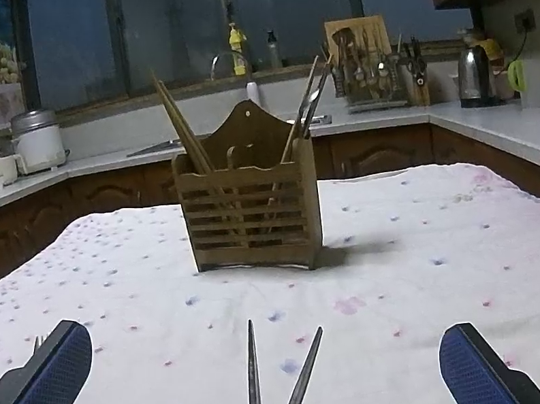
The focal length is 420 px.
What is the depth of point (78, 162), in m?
1.889
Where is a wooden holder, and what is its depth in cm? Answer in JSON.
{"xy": [267, 219], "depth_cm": 45.3}
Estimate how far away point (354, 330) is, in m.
0.312
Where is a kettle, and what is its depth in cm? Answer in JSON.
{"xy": [475, 72], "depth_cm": 132.8}
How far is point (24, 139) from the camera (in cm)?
175.3
